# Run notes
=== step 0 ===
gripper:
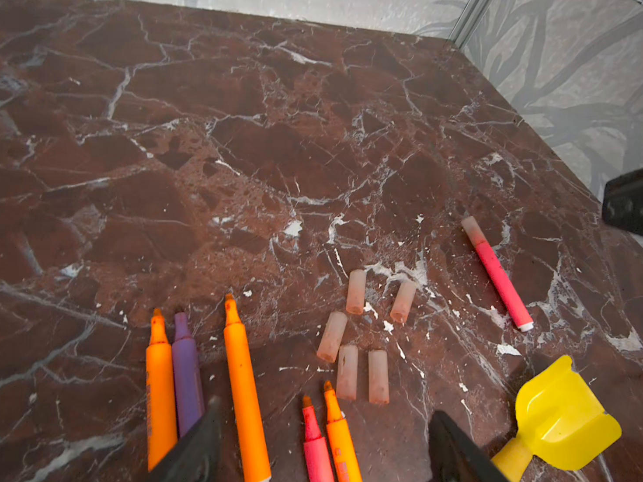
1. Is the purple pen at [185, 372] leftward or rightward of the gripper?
left
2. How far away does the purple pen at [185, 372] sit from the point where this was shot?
19.0 cm
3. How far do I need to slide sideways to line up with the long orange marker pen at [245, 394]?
left by 5.1 cm
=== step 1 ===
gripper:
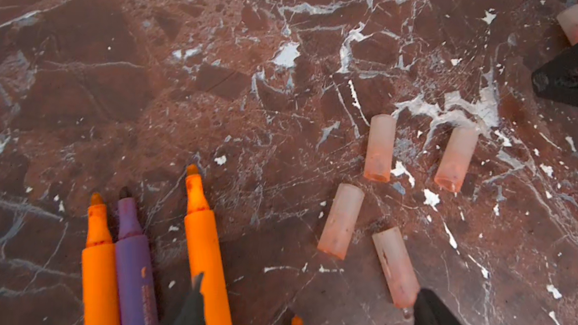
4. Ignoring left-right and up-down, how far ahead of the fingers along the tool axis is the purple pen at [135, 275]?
5.4 cm
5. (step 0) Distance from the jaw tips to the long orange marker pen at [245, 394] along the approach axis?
7.6 cm
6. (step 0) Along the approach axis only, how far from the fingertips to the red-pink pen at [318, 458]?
5.5 cm
